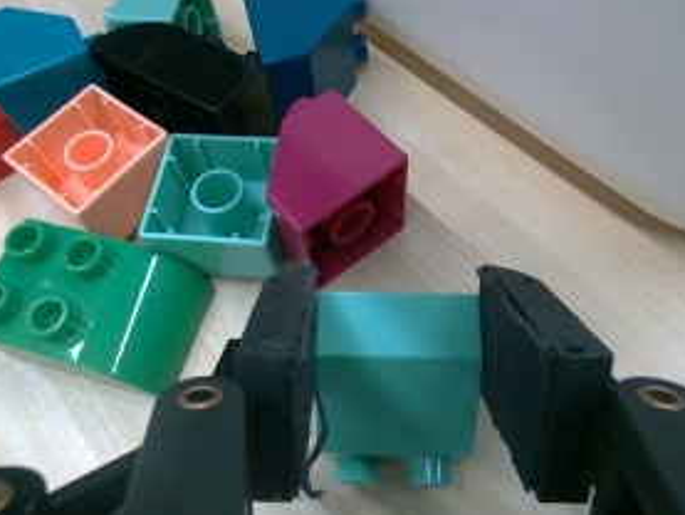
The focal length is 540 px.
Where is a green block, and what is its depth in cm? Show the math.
Location: (87, 303)
Edges: (70, 367), (105, 238)
Size in pixels = √((105 − 70)² + (367 − 238)²) = 134 px
Real size ≈ 3.0 cm
Depth = focal length × real size ÷ size in pixels = 540 × 3.0 ÷ 134 = 12.1 cm
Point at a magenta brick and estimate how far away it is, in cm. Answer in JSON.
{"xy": [337, 172], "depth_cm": 12.1}
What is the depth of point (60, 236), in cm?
13.1
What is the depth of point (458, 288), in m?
0.141
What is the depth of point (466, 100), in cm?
16.9
